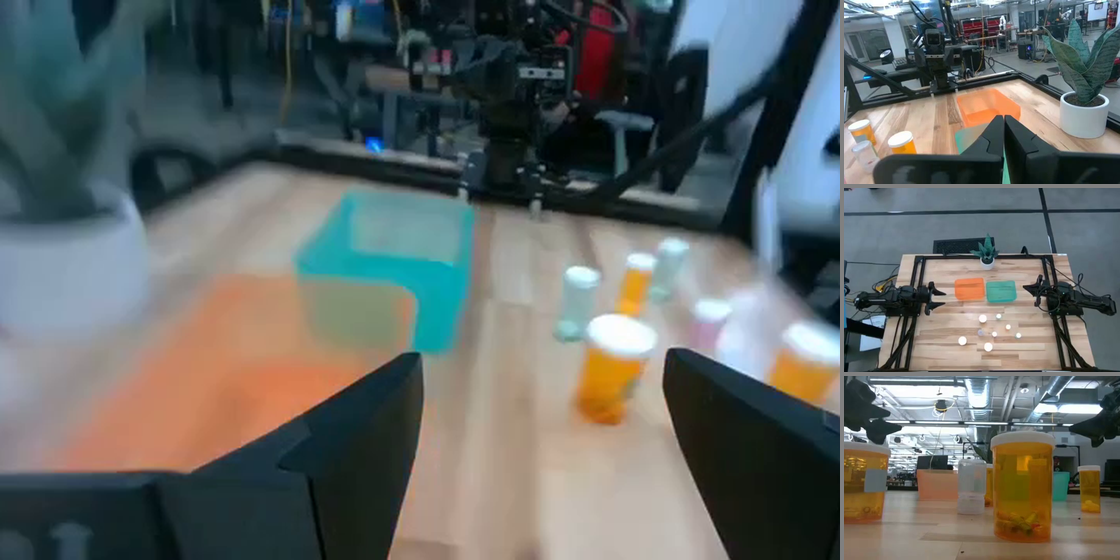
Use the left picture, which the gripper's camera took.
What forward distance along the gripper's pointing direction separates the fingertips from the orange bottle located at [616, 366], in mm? 199 millimeters
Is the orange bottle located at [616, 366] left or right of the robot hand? Right
